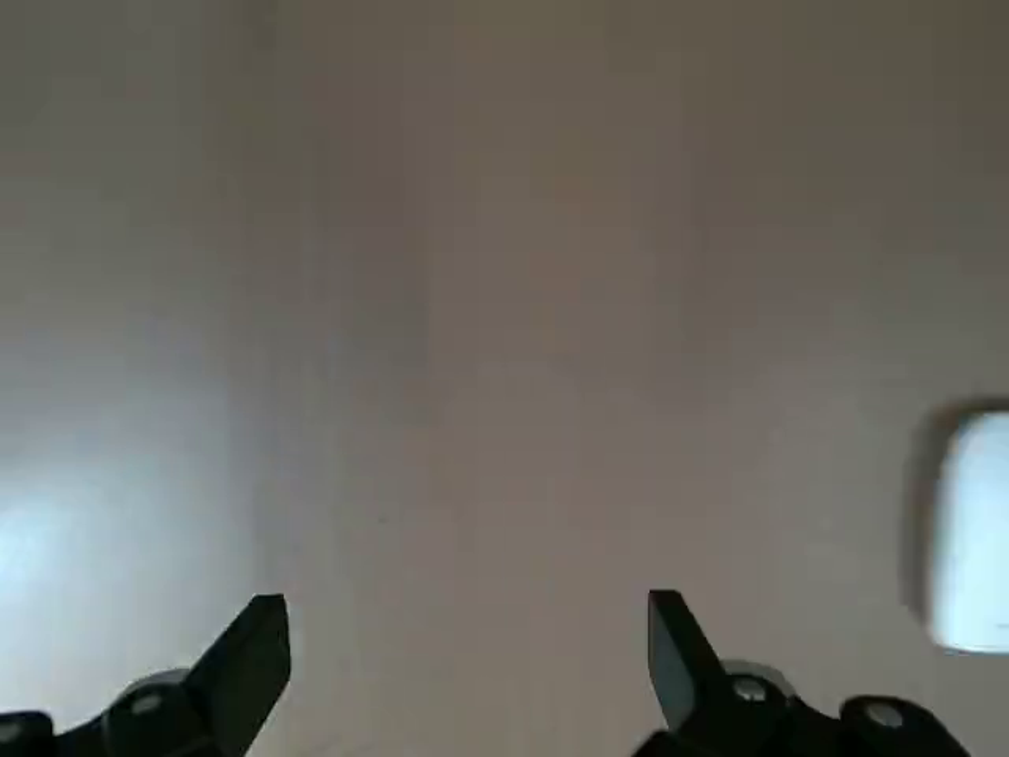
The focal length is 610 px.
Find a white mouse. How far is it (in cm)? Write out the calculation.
Position in the image: (970, 529)
Edge pixels: (968, 421), (968, 648)
Size in pixels = 648 − 421 = 227 px
True size ≈ 10.3 cm
Distance from the camera = focal length × true size / size in pixels = 610 × 10.3 / 227 = 27.7 cm
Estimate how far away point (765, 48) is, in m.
0.237
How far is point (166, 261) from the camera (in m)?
0.266
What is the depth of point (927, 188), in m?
0.243
